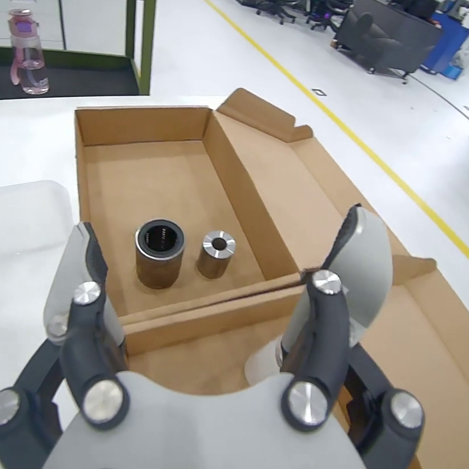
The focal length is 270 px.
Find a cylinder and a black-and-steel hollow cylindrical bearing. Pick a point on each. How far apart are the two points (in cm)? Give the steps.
Cylinder: at (218, 245), depth ≈ 33.2 cm
Black-and-steel hollow cylindrical bearing: at (160, 239), depth ≈ 30.3 cm
Difference across the image ≈ 6.5 cm
Depth difference = 33.2 − 30.3 = 2.9 cm
Straight-line distance = √(difference across the image² + depth difference²) = √(6.5² + 2.9²) = 7.1 cm
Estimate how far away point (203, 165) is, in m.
0.468
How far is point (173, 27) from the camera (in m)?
2.592
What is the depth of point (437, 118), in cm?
276.6
